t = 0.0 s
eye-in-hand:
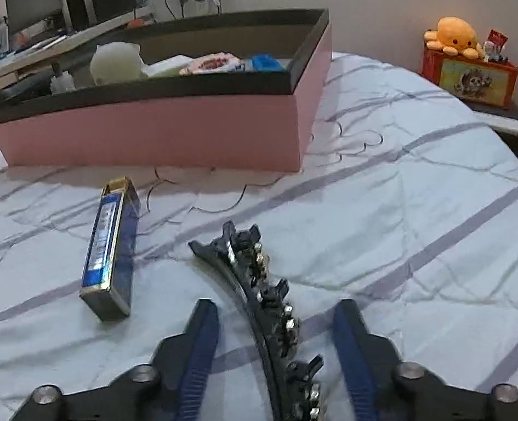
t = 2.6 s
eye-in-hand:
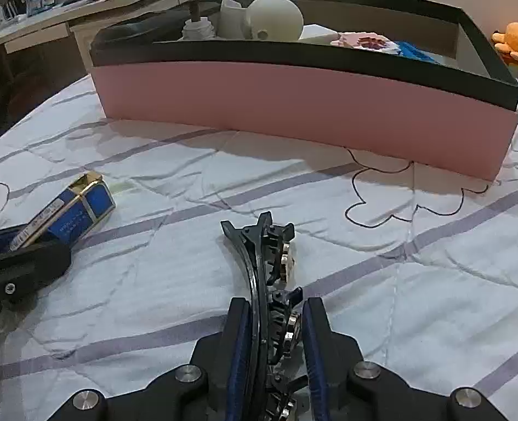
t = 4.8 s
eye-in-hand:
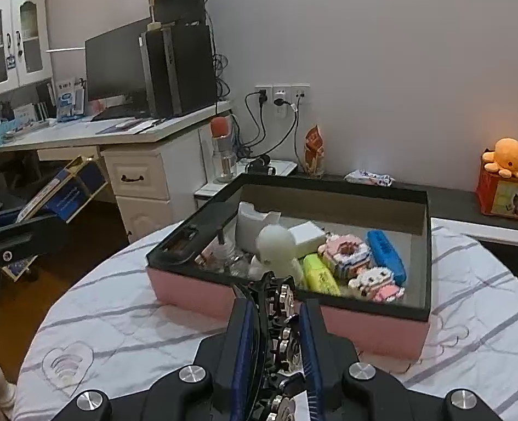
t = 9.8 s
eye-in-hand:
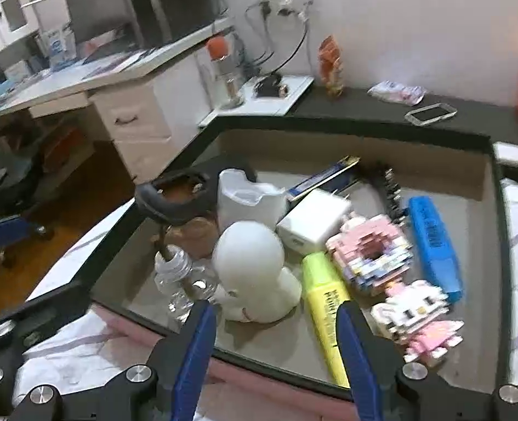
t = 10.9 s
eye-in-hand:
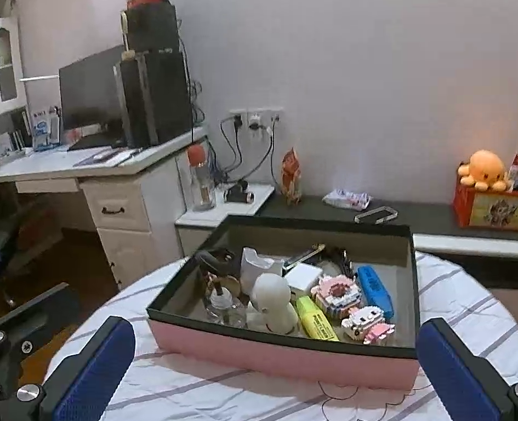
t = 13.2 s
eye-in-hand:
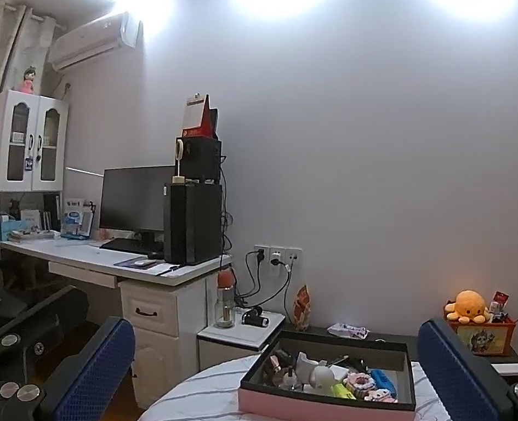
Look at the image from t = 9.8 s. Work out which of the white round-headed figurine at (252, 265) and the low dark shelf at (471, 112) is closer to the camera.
the white round-headed figurine
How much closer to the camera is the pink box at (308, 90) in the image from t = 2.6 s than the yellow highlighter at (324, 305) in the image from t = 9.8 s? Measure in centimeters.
3.2 cm
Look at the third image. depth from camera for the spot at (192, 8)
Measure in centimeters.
120.0 cm
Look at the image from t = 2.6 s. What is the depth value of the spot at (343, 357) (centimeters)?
8.4 cm
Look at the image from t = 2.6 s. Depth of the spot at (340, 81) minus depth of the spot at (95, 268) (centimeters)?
2.4 cm
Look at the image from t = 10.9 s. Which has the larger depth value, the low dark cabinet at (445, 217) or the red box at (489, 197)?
the low dark cabinet
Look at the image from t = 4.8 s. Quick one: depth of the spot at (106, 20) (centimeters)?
159.4 cm
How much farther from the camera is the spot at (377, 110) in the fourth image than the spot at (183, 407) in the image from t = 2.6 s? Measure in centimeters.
96.7 cm
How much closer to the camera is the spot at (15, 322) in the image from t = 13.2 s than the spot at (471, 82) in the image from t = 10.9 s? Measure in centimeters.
95.6 cm
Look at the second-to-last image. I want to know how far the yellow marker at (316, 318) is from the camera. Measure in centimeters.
35.4 cm
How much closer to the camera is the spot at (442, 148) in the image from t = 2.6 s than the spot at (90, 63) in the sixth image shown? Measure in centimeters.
201.1 cm
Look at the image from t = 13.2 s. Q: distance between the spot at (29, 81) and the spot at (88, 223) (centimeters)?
119.7 cm
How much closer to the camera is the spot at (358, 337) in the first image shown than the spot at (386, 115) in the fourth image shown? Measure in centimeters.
90.9 cm
